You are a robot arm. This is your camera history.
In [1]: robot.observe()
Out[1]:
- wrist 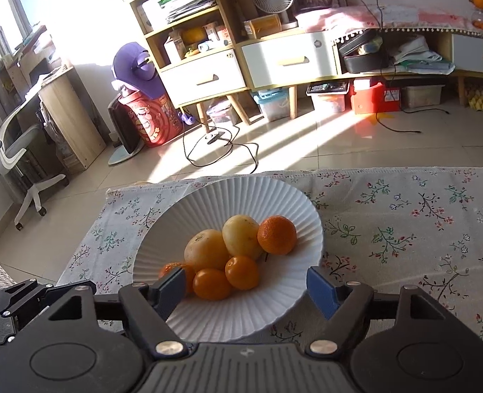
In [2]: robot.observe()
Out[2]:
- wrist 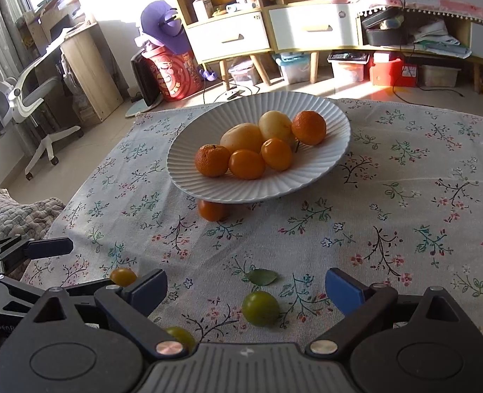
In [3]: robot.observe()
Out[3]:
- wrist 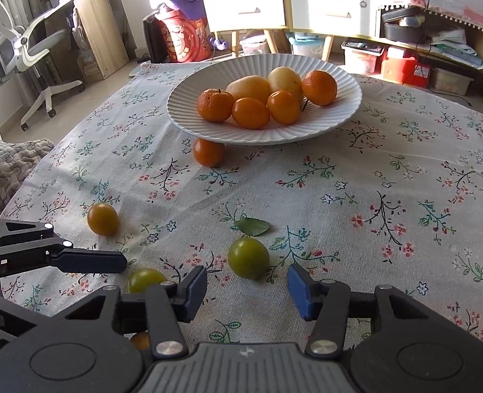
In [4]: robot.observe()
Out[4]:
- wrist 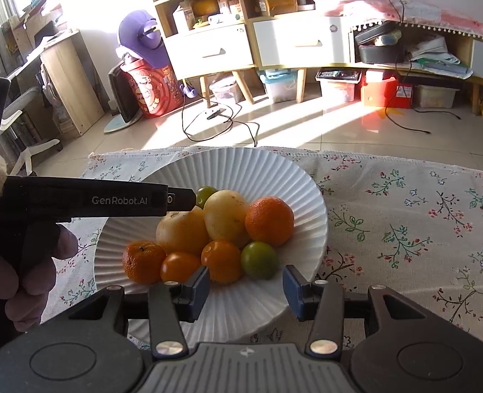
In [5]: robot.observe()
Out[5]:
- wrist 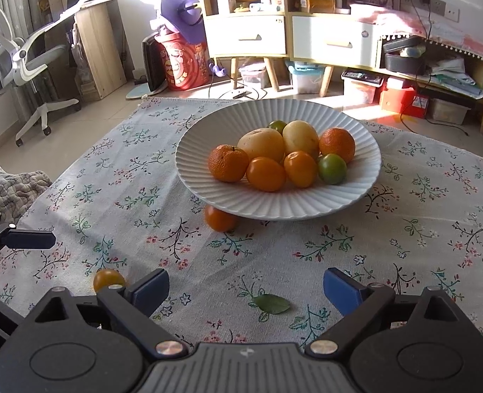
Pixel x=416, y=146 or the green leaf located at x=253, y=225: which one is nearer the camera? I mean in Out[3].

the green leaf located at x=253, y=225

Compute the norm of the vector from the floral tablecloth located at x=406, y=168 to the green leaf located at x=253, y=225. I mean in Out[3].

about 0.157 meters

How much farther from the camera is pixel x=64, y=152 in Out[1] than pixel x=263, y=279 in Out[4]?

1.385 meters

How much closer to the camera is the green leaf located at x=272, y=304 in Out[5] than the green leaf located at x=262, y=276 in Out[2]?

0.028 meters

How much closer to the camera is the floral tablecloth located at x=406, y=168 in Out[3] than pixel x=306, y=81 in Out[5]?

0.920 meters

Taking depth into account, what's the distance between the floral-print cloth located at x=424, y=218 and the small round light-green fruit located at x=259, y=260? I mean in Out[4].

about 0.172 meters

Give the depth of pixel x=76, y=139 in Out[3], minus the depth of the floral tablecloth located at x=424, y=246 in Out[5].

0.136 meters

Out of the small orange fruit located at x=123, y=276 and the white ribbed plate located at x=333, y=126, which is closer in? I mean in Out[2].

the small orange fruit

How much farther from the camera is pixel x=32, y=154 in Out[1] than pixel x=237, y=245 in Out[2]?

1.196 meters

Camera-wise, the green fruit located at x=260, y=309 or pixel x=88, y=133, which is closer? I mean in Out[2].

the green fruit located at x=260, y=309

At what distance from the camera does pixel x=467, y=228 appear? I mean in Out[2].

about 0.174 meters

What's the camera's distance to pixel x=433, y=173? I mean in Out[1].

about 0.284 meters

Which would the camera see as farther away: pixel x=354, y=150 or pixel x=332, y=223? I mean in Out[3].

pixel x=354, y=150

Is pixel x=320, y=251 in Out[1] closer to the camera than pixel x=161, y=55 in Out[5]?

yes

